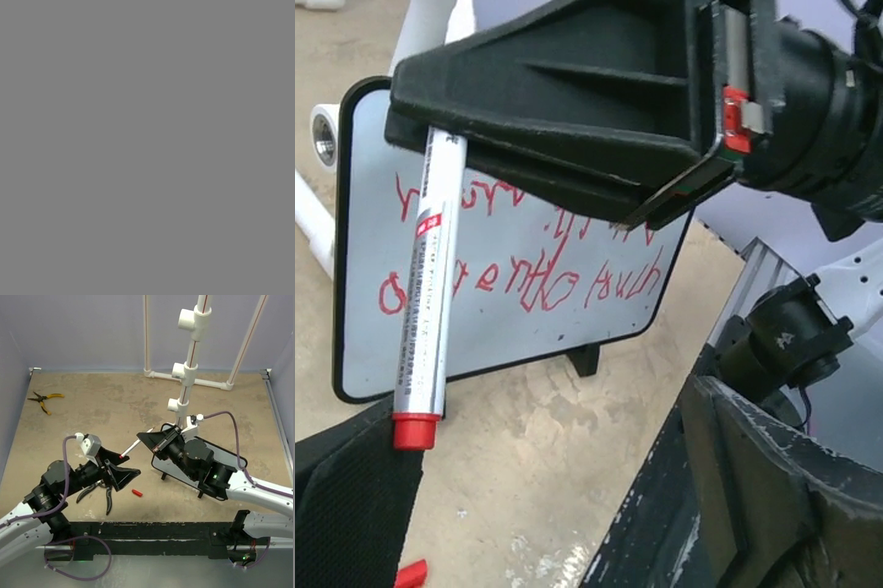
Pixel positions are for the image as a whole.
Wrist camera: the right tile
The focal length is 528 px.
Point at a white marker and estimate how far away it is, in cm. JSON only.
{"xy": [431, 271], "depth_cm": 12.3}
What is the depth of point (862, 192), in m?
0.208
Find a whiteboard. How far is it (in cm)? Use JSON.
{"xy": [485, 332], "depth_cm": 39.0}
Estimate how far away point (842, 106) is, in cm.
18.1
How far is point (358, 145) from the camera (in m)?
0.268
